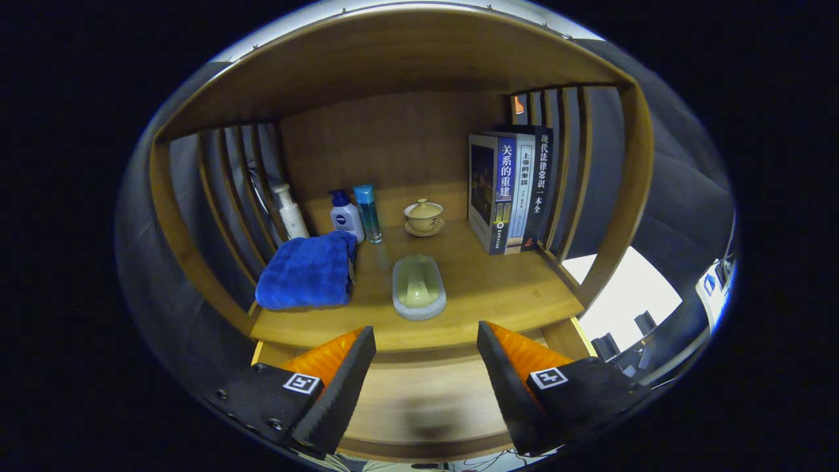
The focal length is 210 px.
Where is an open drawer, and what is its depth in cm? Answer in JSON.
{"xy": [426, 394], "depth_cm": 26.2}
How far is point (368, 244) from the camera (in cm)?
44.4
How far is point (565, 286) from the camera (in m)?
0.29
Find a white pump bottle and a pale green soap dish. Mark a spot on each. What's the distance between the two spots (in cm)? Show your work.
White pump bottle: pixel (290, 210), depth ≈ 36.7 cm
Pale green soap dish: pixel (420, 287), depth ≈ 26.0 cm
Offset in the image plane ≈ 30.2 cm
Depth offset = 36.7 − 26.0 = 10.7 cm
Distance = √(offset in the image plane² + depth offset²) = √(30.2² + 10.7²) = 32.0 cm
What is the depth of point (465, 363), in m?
0.31
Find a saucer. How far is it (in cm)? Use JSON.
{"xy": [425, 235], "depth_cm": 44.1}
